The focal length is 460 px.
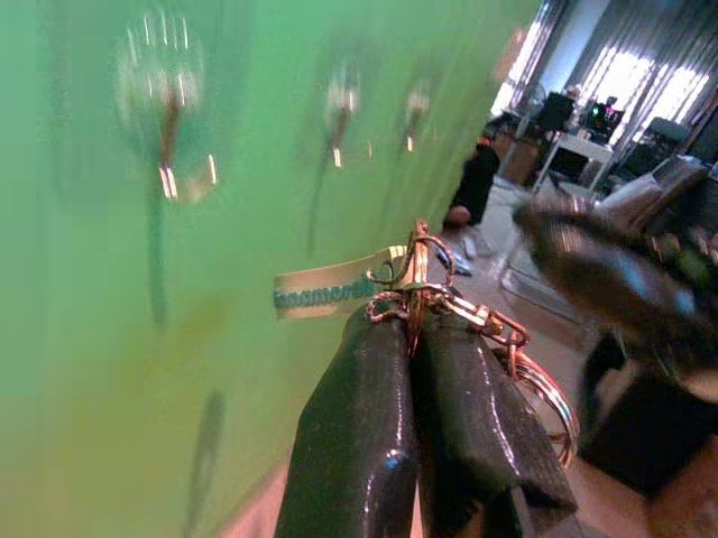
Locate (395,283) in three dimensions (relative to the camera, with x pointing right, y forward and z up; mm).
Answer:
(7, 97, -3)

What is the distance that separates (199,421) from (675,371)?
204mm

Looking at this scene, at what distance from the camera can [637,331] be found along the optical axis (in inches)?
7.00

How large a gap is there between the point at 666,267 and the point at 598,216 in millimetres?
32

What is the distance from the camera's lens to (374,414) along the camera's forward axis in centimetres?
6.2

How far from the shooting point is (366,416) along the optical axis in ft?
0.20

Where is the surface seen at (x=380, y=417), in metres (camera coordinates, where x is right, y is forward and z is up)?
(0.002, 0.062, -0.021)

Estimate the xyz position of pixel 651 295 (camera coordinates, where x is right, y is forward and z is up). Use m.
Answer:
(0.107, 0.169, -0.010)

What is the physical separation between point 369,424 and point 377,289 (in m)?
0.05

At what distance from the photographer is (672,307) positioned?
16.9 cm

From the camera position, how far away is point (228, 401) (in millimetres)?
222

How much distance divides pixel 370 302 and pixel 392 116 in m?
0.16

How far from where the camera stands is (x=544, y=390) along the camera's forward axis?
0.260ft

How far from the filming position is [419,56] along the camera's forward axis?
224 mm

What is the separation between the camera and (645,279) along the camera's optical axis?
0.555 ft

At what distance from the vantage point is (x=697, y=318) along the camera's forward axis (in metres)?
0.17

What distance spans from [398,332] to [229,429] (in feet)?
0.63
